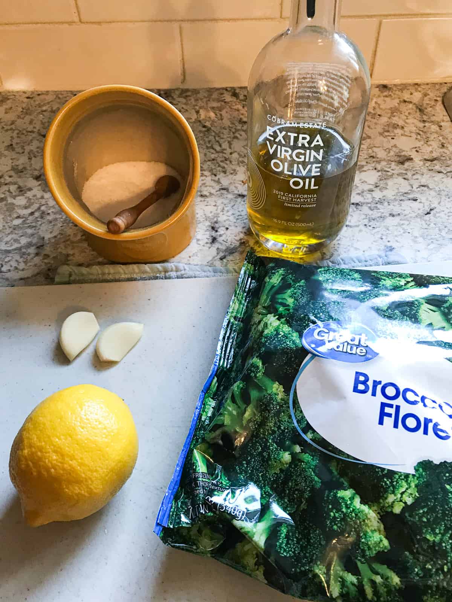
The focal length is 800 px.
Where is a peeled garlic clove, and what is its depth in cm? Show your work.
Pixel: (118, 341)
Edge pixels: (99, 356), (143, 324)
Apparent size = √((143 − 99)² + (356 − 324)²) = 54 px
True size ≈ 3.4 cm
Depth = focal length × true size / apparent size = 800 × 3.4 / 54 = 50.4 cm
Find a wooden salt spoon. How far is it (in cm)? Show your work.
Pixel: (141, 206)
Edge pixels: (108, 231), (176, 178)
Apparent size = √((176 − 108)² + (231 − 178)²) = 86 px
True size ≈ 5.5 cm
Depth = focal length × true size / apparent size = 800 × 5.5 / 86 = 51.2 cm
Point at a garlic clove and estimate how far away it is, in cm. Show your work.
Pixel: (78, 333)
Edge pixels: (65, 354), (90, 312)
Apparent size = √((90 − 65)² + (354 − 312)²) = 49 px
True size ≈ 3.1 cm
Depth = focal length × true size / apparent size = 800 × 3.1 / 49 = 50.6 cm
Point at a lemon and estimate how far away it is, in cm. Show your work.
Pixel: (72, 454)
Edge pixels: (26, 520), (114, 394)
Apparent size = √((114 − 26)² + (520 − 394)²) = 154 px
True size ≈ 8.0 cm
Depth = focal length × true size / apparent size = 800 × 8.0 / 154 = 41.6 cm
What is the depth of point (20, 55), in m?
0.620
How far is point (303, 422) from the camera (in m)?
0.421
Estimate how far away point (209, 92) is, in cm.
64.7
